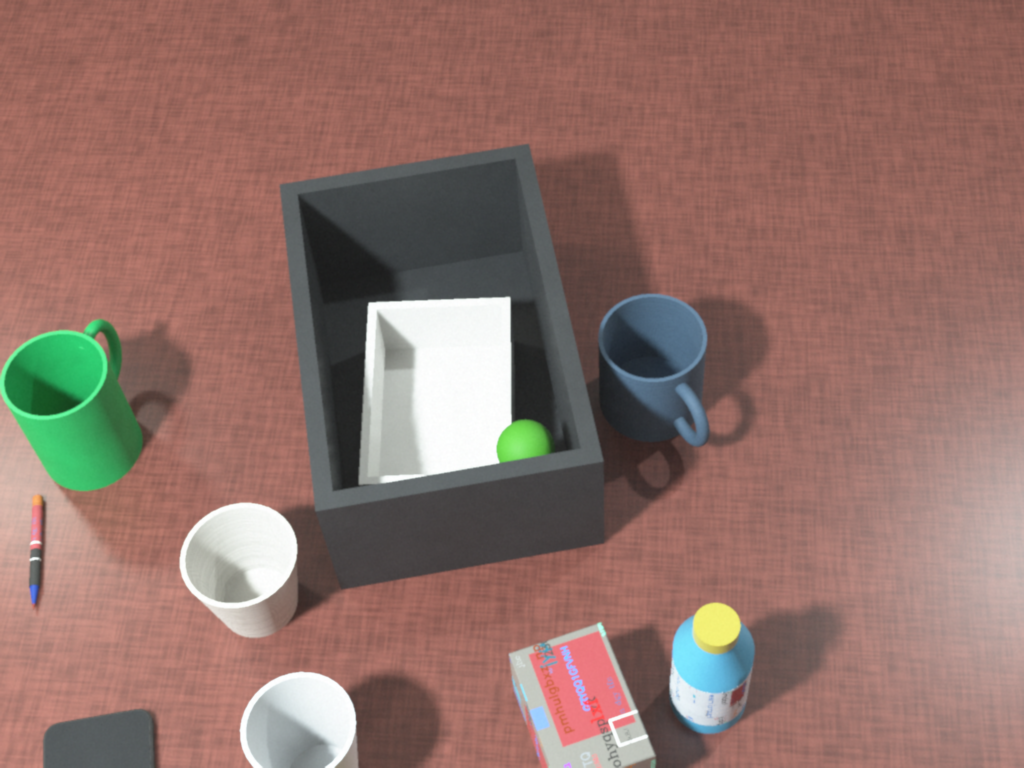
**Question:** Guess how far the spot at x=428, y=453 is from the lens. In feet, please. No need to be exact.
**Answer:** 4

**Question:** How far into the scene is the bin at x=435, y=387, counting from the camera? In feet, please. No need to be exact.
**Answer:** 4

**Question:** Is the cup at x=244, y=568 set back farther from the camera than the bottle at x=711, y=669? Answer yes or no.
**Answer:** yes

